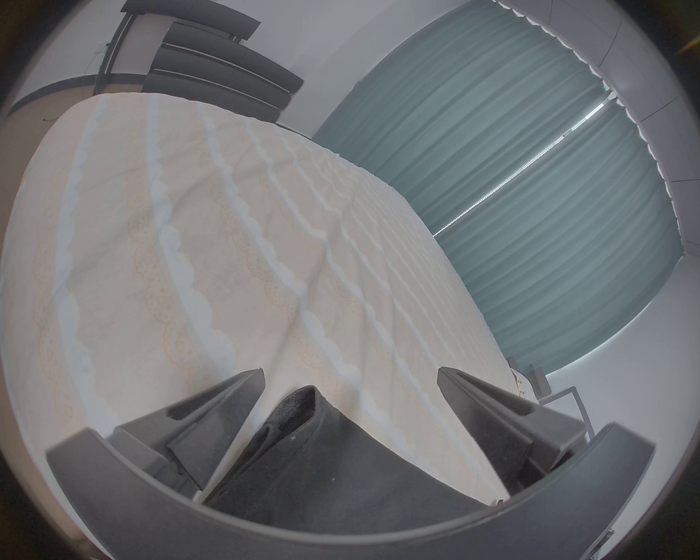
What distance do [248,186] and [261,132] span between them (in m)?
0.171

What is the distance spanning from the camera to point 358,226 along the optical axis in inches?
13.11

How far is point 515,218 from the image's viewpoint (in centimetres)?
110.2

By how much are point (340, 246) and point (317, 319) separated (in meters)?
0.122

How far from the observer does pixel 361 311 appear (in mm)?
209

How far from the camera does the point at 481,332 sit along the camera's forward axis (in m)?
0.683

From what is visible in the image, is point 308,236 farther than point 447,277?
No

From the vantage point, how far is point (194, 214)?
4.82 inches

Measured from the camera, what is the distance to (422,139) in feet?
4.217

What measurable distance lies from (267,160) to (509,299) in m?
1.762

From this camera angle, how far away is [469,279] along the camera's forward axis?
1.362 m

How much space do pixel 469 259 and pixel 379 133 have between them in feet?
4.451

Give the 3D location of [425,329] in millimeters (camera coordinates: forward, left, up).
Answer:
(309, -130, -84)

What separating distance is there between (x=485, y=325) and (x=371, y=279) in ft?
3.196

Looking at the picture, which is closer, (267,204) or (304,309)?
(304,309)

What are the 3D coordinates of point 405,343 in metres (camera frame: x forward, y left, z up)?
(0.242, -0.076, -0.085)

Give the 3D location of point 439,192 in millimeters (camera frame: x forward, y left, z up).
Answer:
(1326, -704, 692)

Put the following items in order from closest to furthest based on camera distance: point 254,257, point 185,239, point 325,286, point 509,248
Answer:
point 185,239 < point 254,257 < point 325,286 < point 509,248

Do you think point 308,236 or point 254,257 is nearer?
point 254,257

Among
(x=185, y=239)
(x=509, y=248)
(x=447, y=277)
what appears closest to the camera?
(x=185, y=239)

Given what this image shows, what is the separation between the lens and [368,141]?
1523mm

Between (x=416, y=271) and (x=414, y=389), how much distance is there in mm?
298

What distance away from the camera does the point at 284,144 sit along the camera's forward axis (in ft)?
0.967
